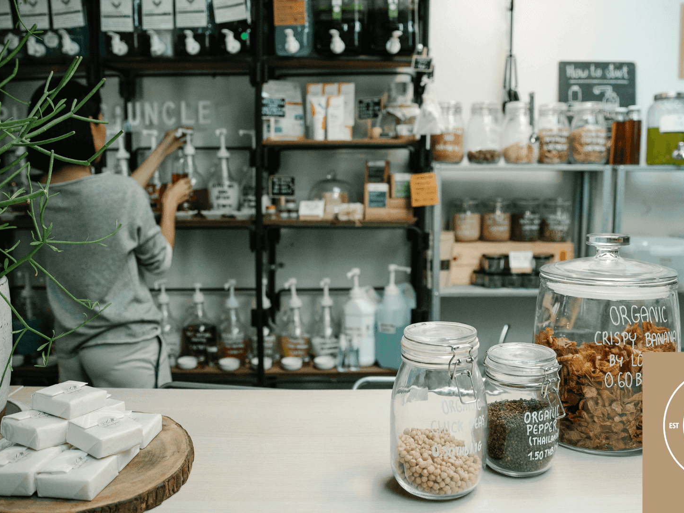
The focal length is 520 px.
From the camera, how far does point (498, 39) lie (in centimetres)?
258

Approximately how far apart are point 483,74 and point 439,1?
414 millimetres

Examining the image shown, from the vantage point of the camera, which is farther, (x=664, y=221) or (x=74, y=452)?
(x=664, y=221)

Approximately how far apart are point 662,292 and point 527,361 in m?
0.24

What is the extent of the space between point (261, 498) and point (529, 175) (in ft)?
7.68

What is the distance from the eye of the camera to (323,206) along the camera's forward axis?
239 centimetres

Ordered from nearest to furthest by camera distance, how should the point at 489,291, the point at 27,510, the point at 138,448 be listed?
the point at 27,510
the point at 138,448
the point at 489,291

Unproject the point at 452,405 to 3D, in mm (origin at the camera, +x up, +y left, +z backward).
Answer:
(-181, -135, -632)

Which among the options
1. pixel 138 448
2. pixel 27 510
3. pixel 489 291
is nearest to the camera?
pixel 27 510

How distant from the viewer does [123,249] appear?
1633 millimetres

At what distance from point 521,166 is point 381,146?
615 millimetres

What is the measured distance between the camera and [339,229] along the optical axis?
2.70m

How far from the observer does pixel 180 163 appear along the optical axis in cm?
251

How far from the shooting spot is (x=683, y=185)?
2645mm

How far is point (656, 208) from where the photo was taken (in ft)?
8.71

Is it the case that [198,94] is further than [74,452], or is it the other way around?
[198,94]

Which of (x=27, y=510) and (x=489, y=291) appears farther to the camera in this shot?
(x=489, y=291)

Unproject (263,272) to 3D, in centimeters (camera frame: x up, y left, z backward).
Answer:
(-7, 36, -243)

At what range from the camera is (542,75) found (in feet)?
8.49

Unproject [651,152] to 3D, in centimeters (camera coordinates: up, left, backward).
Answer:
(47, -138, -230)

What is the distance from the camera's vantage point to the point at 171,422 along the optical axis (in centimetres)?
80

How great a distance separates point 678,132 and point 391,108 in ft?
4.09

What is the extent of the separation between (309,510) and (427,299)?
73.8 inches
